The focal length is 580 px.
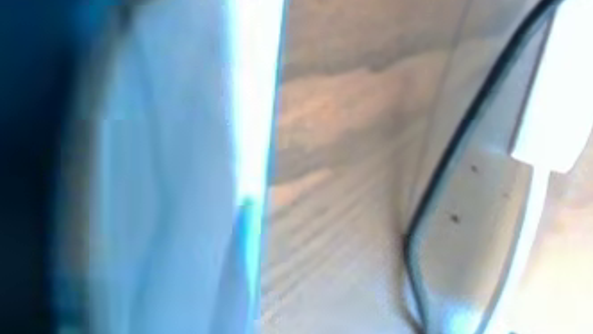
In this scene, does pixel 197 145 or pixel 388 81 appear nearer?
pixel 197 145

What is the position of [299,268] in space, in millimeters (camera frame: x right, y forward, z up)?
(0, 137, -24)

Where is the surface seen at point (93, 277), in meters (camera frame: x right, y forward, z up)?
(-0.024, 0.065, -0.013)

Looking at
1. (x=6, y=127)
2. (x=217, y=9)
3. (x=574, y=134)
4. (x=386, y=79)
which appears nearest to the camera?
(x=6, y=127)

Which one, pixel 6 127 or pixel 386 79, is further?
pixel 386 79

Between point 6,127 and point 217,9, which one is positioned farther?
point 217,9

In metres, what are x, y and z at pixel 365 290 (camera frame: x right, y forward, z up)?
(0.021, 0.187, -0.039)

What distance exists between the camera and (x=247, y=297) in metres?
0.106

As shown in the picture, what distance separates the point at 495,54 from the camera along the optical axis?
9.04 inches

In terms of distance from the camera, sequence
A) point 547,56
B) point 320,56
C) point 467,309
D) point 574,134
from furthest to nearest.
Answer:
point 467,309
point 574,134
point 547,56
point 320,56

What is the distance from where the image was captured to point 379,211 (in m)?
0.174

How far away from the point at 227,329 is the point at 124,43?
0.192 ft

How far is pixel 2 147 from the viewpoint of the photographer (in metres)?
0.052

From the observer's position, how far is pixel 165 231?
76 millimetres

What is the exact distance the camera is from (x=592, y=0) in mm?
273

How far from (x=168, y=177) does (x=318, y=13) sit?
4.8cm

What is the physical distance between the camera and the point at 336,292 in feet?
0.538

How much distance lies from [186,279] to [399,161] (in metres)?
0.102

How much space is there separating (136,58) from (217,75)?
0.054ft

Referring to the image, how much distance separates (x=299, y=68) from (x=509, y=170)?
0.246m

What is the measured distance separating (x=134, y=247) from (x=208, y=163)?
0.017m

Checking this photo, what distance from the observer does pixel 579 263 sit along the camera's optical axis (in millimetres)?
758

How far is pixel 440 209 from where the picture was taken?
234 millimetres
